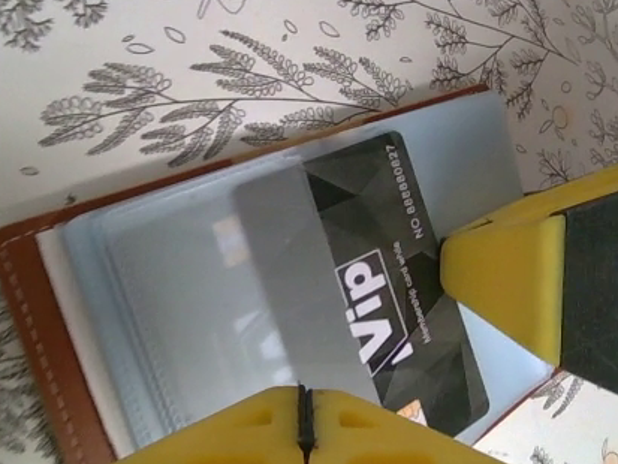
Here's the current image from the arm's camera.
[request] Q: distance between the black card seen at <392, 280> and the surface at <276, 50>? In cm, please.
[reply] Roughly 7.0 cm.
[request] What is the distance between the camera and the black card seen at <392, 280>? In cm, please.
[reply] Roughly 15.8 cm.
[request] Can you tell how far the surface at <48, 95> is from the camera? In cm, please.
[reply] Roughly 12.7 cm.
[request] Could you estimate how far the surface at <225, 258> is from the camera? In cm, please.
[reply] Roughly 13.5 cm.
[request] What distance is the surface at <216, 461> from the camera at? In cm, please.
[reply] Roughly 7.2 cm.
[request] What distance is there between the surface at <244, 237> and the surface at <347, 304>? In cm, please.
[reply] Roughly 3.3 cm.
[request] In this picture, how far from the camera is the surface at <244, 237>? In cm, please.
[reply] Roughly 13.8 cm.
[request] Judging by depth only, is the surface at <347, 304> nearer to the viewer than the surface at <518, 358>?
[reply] Yes.
